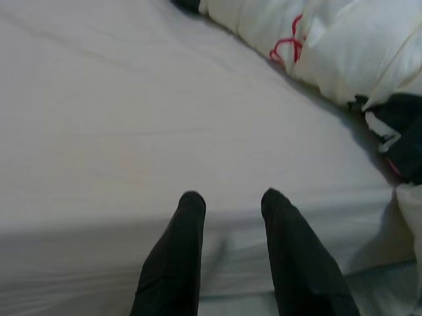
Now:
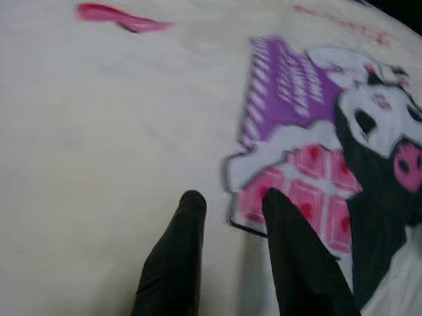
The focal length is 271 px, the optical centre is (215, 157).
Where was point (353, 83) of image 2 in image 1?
out of view
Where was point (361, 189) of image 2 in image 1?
out of view
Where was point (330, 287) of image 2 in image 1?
on the gripper
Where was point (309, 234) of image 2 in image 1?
on the gripper
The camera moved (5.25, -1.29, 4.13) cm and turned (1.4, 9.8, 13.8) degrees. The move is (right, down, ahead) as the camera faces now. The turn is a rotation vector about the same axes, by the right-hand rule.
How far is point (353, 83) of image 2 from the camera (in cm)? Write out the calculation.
Match in image 1: out of view, so can't triangulate
Depth ≈ 22.4 cm
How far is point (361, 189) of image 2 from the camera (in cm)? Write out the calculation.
Match in image 1: out of view, so can't triangulate
Depth ≈ 17.9 cm
